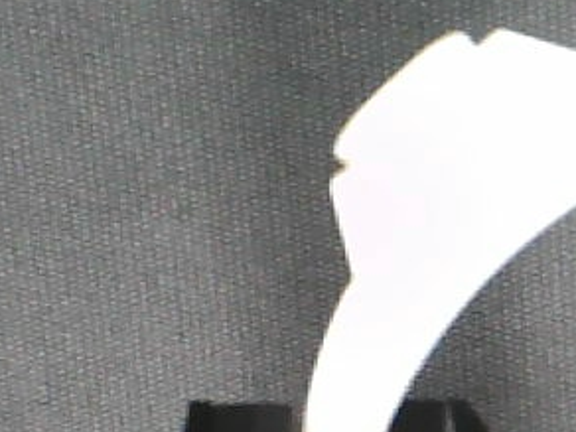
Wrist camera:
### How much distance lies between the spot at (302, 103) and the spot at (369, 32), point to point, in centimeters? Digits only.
2

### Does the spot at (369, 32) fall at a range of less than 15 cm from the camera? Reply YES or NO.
NO

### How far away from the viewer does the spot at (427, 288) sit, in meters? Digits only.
0.10

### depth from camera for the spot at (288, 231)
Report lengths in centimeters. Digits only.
24

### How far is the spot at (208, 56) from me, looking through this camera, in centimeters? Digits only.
24

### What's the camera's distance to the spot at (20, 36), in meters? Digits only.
0.24

